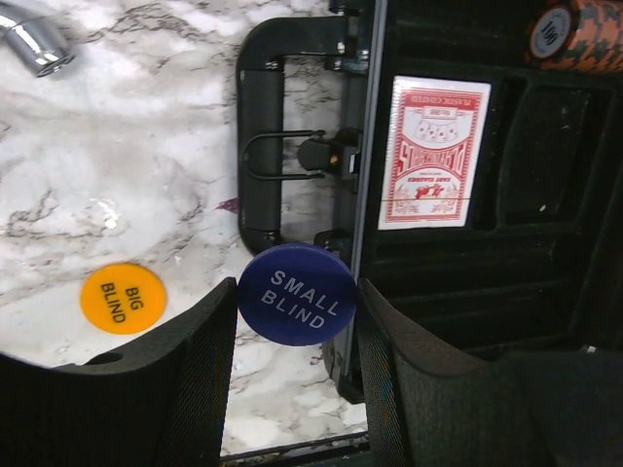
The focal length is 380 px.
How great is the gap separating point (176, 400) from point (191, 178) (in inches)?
6.66

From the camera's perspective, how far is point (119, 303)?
23.4 centimetres

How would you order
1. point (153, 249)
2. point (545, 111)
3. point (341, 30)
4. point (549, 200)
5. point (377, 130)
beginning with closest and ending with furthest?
point (341, 30), point (377, 130), point (153, 249), point (545, 111), point (549, 200)

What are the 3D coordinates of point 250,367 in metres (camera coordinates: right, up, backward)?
(-0.047, -0.096, -0.282)

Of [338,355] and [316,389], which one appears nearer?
[338,355]

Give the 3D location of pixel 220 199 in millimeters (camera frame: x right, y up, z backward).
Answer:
(-58, 23, -234)

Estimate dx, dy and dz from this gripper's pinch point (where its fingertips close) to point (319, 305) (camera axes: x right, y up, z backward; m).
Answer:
(0.009, -0.007, -0.001)

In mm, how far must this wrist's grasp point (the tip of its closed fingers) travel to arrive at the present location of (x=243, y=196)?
90

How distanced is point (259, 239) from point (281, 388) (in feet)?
0.445

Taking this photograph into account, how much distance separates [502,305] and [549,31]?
0.201 m

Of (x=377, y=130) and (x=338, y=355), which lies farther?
(x=338, y=355)

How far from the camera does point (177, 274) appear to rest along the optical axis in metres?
0.242

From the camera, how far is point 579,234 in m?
0.291

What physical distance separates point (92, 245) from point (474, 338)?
0.913ft

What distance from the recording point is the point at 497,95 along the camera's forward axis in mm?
236

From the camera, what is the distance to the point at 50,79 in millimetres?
189

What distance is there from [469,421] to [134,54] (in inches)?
8.67

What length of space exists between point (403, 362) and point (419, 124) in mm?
182

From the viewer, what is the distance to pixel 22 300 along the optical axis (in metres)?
0.222

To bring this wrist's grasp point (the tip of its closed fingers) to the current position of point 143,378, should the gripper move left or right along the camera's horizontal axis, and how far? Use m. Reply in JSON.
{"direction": "left", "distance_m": 0.021}

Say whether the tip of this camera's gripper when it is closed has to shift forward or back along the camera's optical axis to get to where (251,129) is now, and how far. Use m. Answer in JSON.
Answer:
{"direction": "forward", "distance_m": 0.057}

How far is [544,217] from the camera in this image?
29.2 centimetres

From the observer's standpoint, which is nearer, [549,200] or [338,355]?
[338,355]

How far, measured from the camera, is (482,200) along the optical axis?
274 millimetres

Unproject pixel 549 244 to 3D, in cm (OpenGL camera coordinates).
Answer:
(19.2, -0.5, -30.9)

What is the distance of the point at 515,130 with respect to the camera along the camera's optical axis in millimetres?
253

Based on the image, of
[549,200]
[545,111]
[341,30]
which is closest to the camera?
[341,30]
